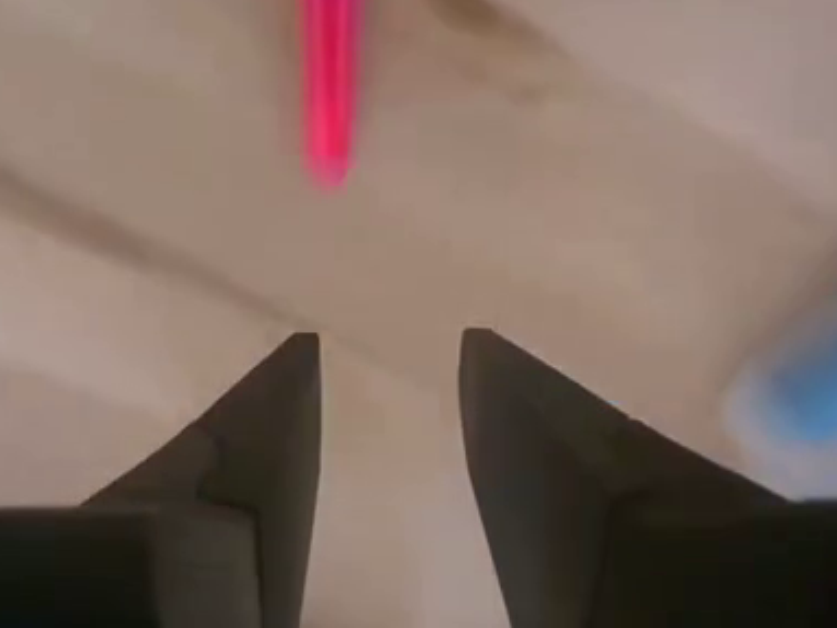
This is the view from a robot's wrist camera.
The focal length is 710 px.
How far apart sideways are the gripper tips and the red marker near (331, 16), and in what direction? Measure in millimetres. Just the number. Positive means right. -10
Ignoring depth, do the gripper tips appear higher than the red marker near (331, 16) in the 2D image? no
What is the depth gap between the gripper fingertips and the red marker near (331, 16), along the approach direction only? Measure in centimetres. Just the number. 5.2
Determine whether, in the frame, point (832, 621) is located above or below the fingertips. below
